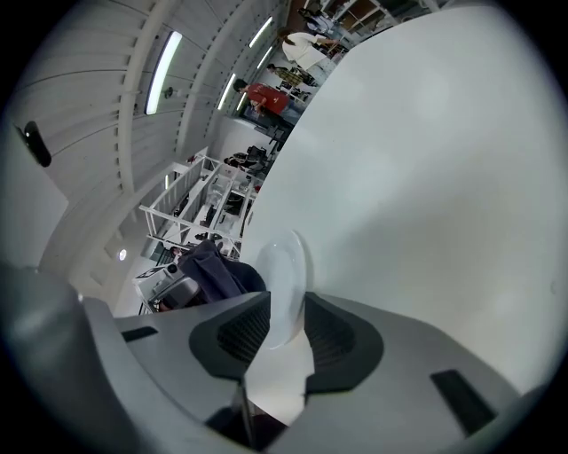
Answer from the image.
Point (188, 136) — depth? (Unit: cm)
294.3
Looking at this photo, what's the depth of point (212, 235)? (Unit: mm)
1844
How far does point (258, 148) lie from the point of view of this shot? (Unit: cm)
570.1
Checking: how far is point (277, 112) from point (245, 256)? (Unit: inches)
97.0
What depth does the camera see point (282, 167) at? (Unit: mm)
368
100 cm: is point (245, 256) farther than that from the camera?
No.
